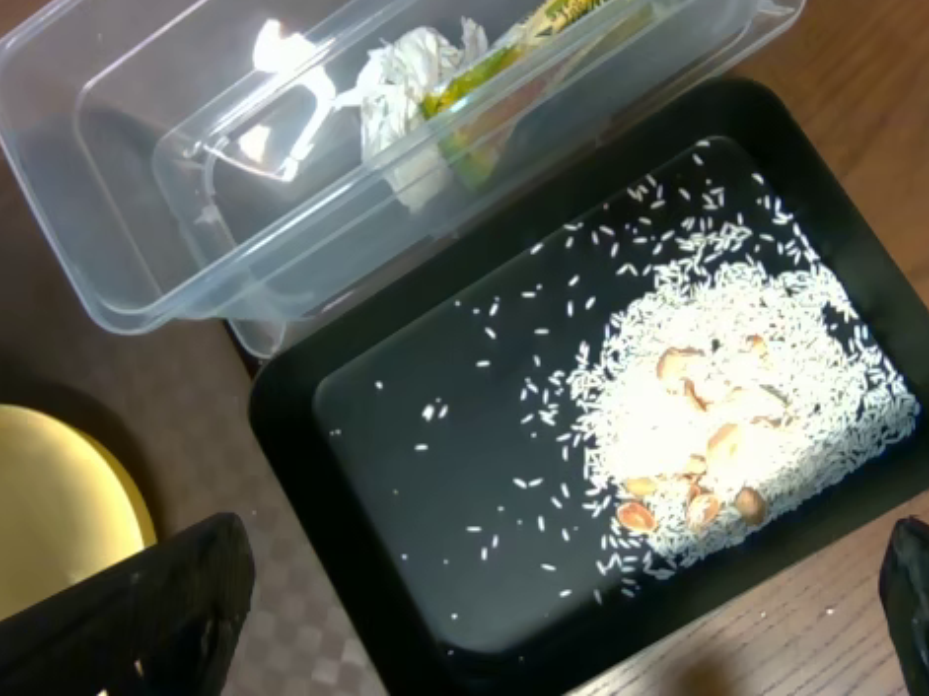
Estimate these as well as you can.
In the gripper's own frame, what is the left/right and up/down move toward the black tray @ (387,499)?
Left by 3.3 in; down by 5.1 in.
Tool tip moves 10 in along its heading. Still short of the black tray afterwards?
No.
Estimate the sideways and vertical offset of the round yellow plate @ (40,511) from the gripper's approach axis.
Left by 10.9 in; down by 6.0 in.
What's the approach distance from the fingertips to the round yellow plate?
7.7 in.
